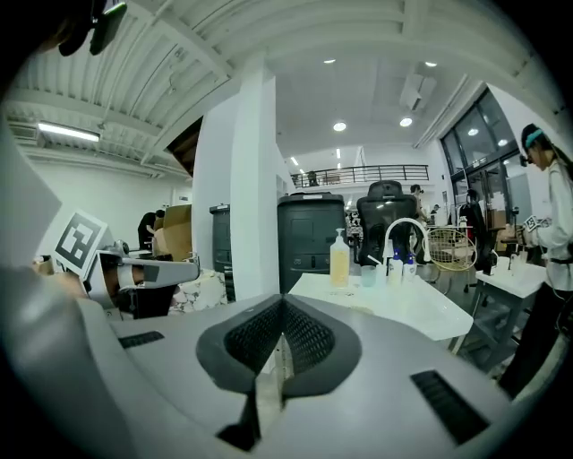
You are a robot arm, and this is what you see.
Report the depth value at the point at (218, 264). 1.23 metres
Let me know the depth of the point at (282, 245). 0.98 metres
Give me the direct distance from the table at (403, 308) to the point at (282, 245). 0.80 metres
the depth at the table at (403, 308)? 0.41 metres
